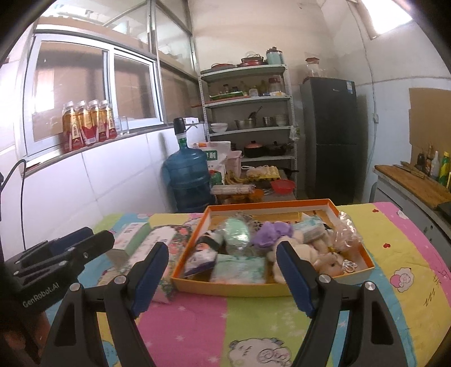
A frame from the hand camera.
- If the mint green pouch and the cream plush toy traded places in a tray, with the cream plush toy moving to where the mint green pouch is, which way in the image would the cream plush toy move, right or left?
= left
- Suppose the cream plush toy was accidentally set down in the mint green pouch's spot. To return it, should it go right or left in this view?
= right
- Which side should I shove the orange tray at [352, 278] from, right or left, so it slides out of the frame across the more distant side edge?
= right
